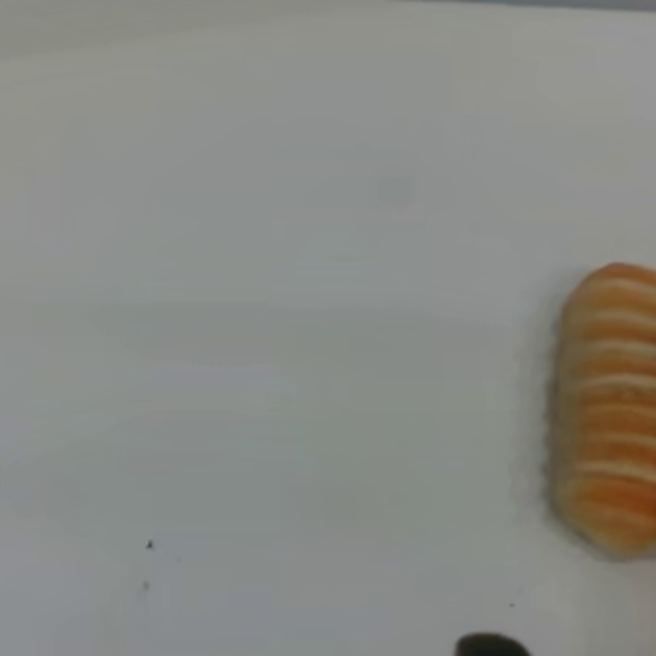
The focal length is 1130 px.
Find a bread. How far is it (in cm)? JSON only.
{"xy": [627, 409], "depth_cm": 50.6}
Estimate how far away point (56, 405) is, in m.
0.546
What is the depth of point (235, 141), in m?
0.624
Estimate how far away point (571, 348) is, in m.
0.538
